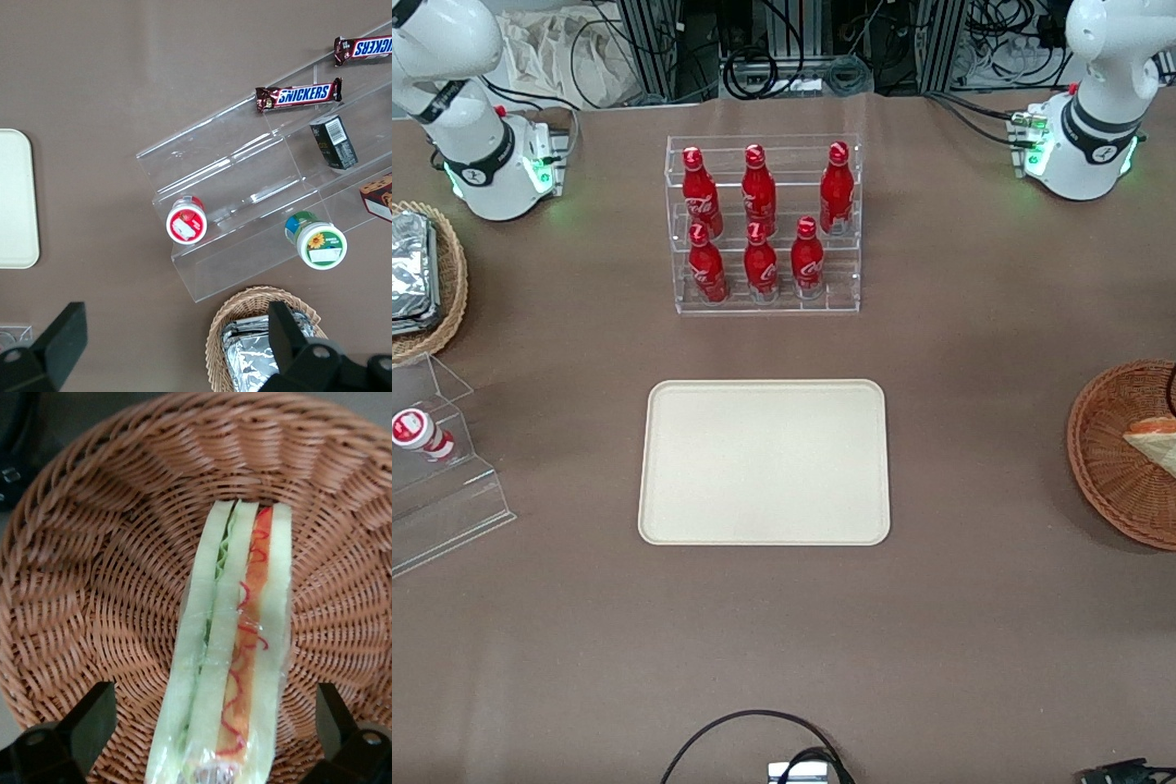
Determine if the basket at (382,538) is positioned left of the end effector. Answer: No.
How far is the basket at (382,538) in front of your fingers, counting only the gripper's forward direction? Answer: 6.8 cm.
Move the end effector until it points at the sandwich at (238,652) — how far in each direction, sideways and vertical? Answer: 0.9 cm right, 2.0 cm up.
